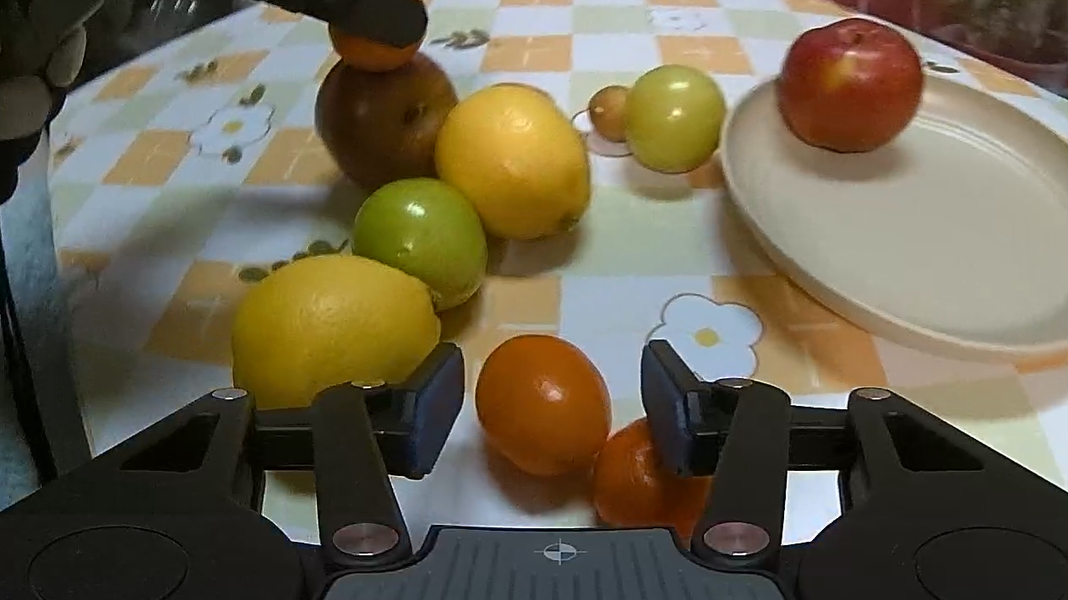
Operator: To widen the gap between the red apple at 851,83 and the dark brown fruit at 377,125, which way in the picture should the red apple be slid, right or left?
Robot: Right
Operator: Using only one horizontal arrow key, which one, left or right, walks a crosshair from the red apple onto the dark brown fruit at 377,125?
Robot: Left
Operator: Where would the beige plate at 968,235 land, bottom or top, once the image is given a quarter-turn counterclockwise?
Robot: Top
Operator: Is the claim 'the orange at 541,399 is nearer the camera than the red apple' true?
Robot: Yes
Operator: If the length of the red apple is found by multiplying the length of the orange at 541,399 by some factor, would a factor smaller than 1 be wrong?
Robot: Yes
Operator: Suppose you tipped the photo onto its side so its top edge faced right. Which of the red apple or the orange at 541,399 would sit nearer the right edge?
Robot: The red apple
